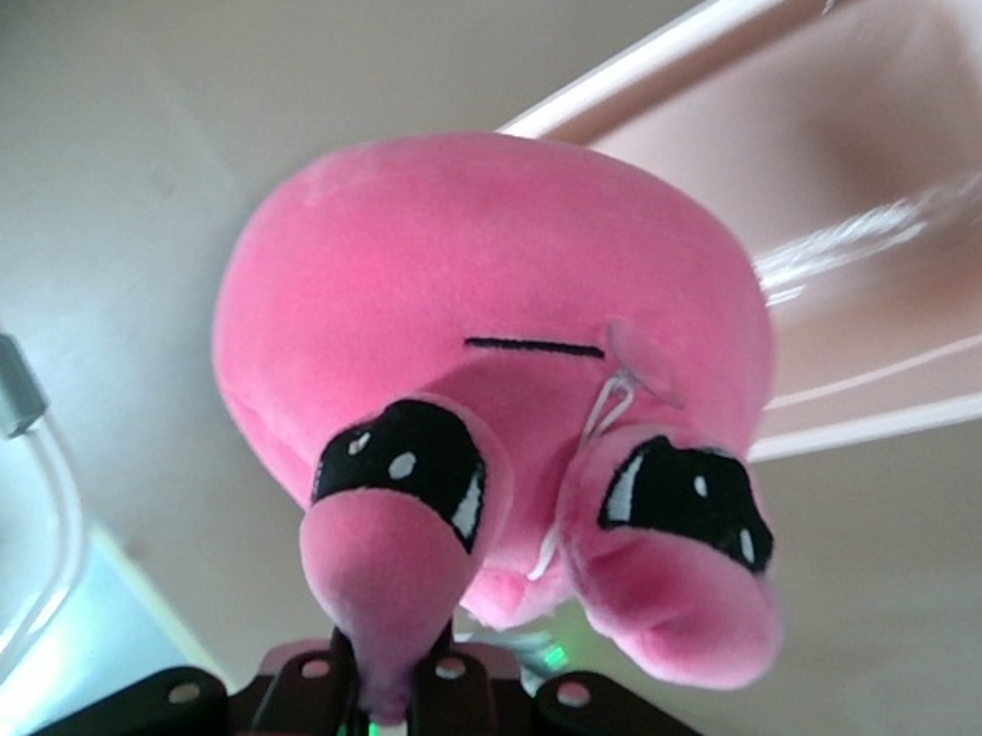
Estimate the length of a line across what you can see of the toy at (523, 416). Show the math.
Physical size ≈ 14.3 cm
Edge pixels: (251, 445), (769, 391)
Apparent size = sqrt((769 - 251)^2 + (445 - 391)^2) = 521 px
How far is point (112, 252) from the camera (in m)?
0.893
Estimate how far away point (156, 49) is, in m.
0.696
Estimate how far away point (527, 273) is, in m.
0.175
